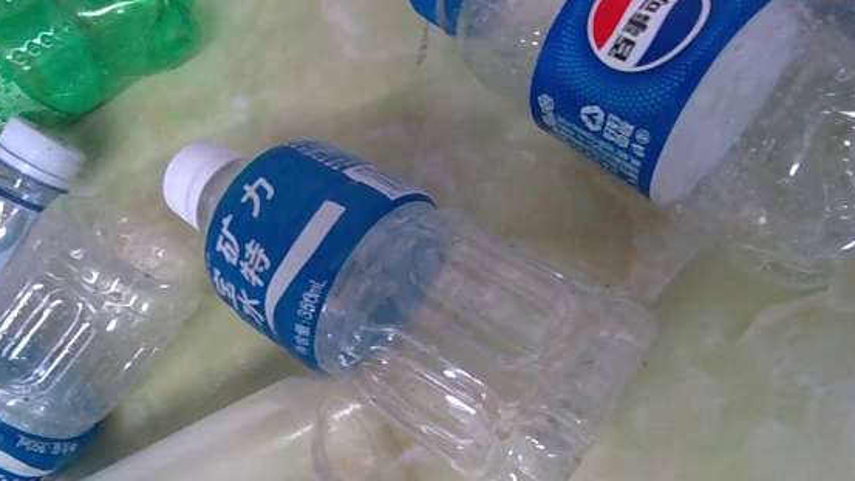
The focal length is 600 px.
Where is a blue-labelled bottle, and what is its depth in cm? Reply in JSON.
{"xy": [492, 354], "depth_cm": 14.0}
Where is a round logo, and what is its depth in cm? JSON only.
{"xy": [650, 14], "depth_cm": 14.1}
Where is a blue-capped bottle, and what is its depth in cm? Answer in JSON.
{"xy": [715, 85], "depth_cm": 13.3}
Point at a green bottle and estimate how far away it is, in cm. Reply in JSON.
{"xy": [53, 34], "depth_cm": 23.7}
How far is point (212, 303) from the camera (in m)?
0.247
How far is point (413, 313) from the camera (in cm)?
14.7
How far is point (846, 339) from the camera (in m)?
0.165
